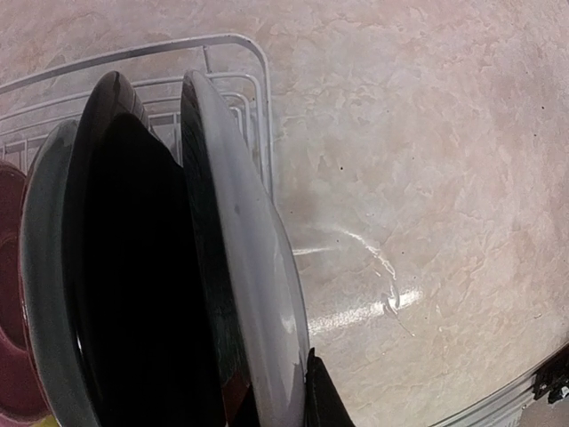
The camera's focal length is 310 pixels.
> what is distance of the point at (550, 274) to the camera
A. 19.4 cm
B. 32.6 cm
B. 32.6 cm
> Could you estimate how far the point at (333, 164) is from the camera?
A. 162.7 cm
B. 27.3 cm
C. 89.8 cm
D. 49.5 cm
B. 27.3 cm
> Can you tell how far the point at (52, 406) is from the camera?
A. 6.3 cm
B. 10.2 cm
A. 6.3 cm
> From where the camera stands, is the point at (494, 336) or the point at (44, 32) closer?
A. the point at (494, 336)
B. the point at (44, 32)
B. the point at (44, 32)
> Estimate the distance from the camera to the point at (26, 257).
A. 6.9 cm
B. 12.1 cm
A. 6.9 cm
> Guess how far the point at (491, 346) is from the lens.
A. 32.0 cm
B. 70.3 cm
A. 32.0 cm
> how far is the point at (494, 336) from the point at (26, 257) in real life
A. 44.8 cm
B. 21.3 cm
A. 44.8 cm
